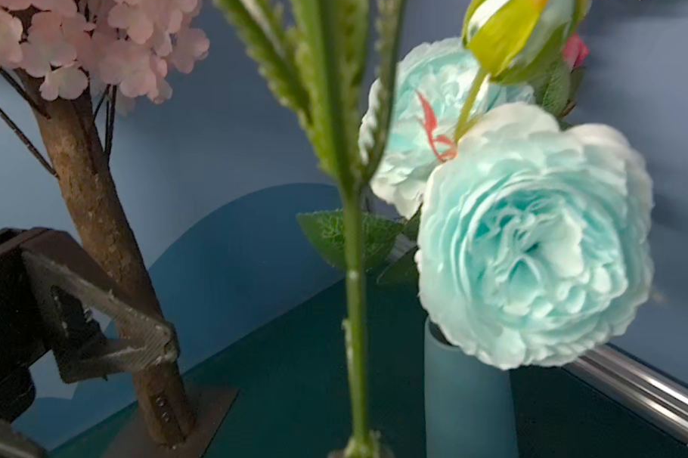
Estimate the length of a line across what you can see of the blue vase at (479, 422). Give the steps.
True size ≈ 8.5 cm
Endpoints: (426, 426), (515, 420)
Size in the image = sqrt((515 - 426)^2 + (426 - 420)^2) = 89 px
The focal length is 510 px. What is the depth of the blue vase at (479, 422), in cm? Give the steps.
Depth = focal length * true size / size in the image = 510 * 8.5 / 89 = 48.7 cm
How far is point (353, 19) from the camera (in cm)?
7.3
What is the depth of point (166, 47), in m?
0.467
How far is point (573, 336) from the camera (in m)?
0.150
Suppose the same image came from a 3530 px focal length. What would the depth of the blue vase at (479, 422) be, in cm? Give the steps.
Depth = focal length * true size / size in the image = 3530 * 8.5 / 89 = 337.1 cm
